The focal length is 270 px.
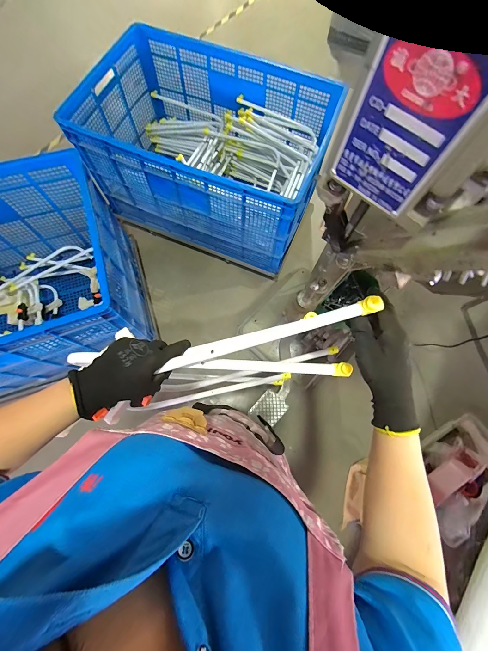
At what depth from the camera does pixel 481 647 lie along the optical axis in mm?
462

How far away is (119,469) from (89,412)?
16.3 cm

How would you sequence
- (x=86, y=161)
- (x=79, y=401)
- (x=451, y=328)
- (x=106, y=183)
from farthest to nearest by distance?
(x=451, y=328) → (x=106, y=183) → (x=86, y=161) → (x=79, y=401)

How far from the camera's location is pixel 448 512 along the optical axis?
1.232 meters

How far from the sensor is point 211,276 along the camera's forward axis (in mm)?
1652

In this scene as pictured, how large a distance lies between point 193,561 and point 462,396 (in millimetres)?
1790

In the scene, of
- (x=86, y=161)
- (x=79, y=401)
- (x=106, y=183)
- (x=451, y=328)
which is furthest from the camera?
(x=451, y=328)

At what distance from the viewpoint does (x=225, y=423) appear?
1.210 ft

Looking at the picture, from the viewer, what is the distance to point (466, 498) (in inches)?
50.38

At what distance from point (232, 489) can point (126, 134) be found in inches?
73.00

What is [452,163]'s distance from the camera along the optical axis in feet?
0.577

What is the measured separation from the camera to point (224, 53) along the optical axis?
1.242m

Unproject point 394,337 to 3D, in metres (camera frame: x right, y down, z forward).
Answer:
(0.186, 0.015, 0.336)

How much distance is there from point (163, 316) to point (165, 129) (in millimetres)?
1130

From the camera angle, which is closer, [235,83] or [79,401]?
[79,401]

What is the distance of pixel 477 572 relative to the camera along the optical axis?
1.708 ft

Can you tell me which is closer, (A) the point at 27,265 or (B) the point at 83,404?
(B) the point at 83,404

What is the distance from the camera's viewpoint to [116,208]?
1.502 meters

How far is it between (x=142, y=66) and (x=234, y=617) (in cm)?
193.2

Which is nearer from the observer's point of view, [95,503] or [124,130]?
[95,503]

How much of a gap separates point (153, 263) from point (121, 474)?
1.564 m

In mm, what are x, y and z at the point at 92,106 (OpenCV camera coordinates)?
(-669, -966, 1202)

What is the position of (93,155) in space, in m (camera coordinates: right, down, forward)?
(-0.674, -0.761, 1.223)
